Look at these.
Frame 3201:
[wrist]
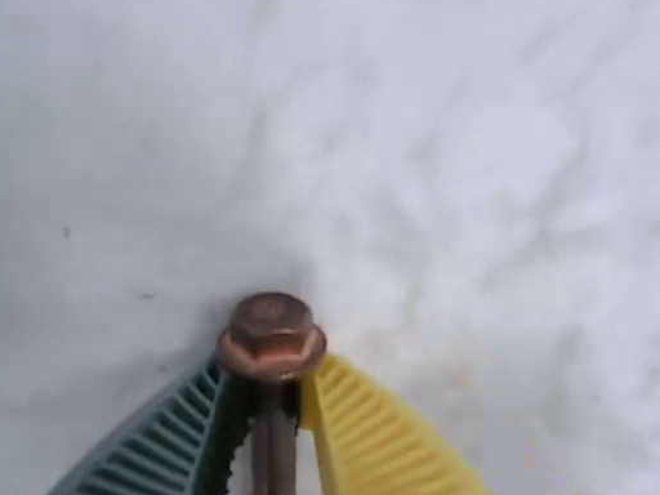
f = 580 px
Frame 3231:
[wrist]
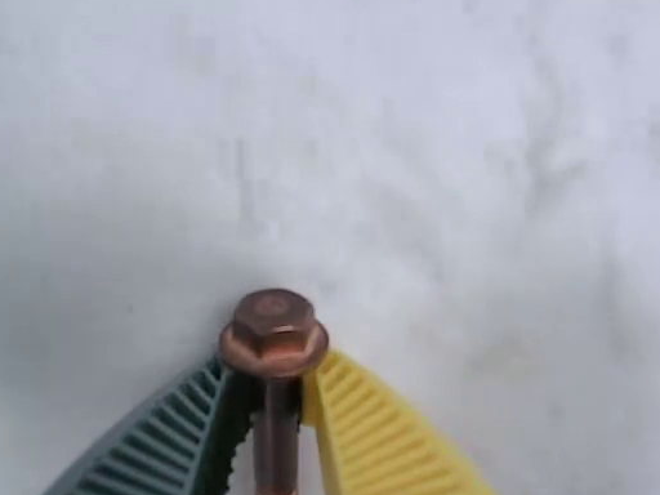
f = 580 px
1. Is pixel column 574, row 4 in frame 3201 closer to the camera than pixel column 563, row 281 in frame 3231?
Yes
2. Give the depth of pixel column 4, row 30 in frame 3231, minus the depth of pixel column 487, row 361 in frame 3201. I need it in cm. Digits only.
-2.0
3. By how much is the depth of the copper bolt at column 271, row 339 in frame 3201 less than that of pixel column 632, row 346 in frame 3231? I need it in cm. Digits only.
2.5
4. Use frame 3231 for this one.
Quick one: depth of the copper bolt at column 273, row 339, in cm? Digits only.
10.9
